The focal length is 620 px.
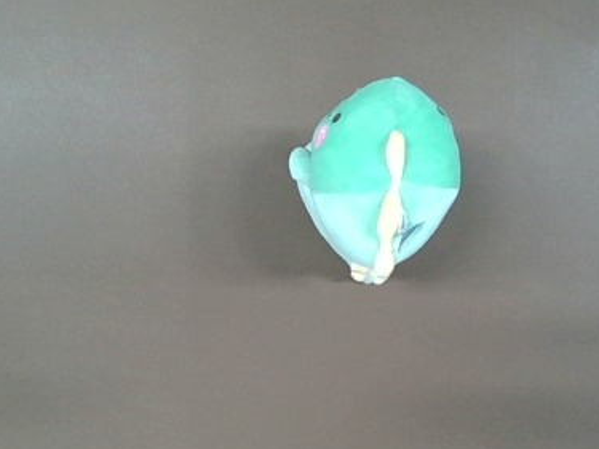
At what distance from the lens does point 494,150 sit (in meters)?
0.567

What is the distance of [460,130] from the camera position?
567 millimetres

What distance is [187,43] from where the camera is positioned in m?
0.568

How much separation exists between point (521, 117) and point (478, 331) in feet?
0.658

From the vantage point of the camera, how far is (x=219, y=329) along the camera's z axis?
588mm

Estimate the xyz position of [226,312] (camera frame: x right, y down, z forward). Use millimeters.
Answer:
(-70, 85, 586)

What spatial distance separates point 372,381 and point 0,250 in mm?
377

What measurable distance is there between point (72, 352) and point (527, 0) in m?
0.530

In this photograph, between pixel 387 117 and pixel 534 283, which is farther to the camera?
pixel 534 283

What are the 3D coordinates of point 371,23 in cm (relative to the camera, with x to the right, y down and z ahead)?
(6.3, -17.6, 56.2)

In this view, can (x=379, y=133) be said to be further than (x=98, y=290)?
No

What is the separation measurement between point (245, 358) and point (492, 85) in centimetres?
34.0

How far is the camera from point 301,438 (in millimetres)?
594

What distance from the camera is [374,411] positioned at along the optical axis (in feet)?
1.934

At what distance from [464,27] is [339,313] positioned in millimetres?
280

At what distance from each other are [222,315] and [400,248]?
242mm

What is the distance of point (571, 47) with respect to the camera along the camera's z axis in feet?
1.832

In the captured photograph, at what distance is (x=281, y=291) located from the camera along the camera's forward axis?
1.914 feet

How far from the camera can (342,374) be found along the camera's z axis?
1.928 ft

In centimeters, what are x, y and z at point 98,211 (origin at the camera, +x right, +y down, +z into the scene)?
(-18.8, -1.1, 58.3)
